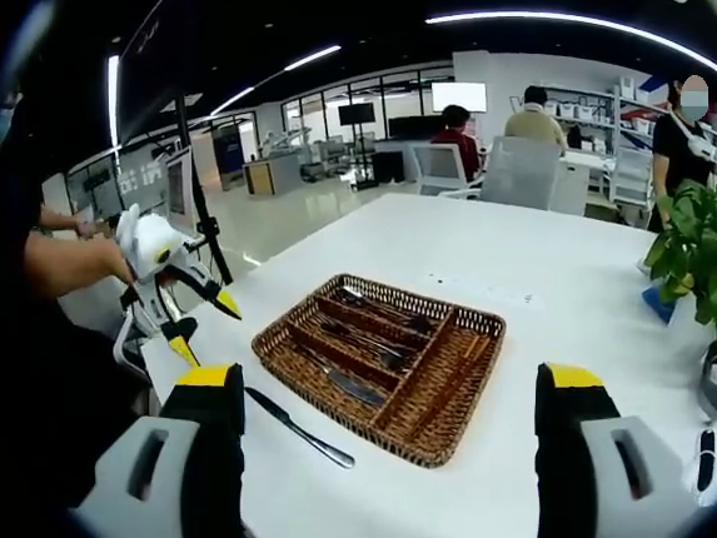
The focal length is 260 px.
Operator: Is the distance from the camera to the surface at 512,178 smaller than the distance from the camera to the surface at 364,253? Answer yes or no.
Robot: No.
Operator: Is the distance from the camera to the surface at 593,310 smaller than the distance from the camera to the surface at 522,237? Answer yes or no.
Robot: Yes.
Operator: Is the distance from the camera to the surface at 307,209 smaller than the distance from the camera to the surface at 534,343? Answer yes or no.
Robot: No.
